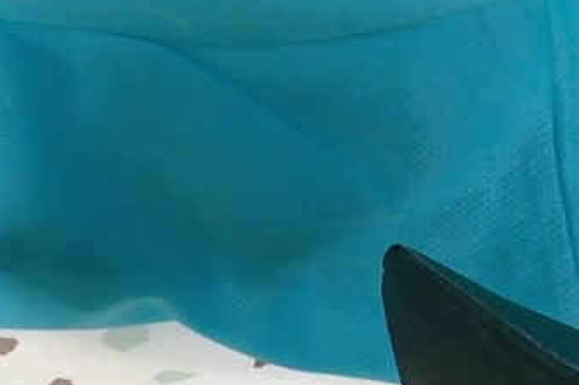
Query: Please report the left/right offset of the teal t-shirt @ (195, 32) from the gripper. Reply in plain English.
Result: 0.2 centimeters to the right, more or less.
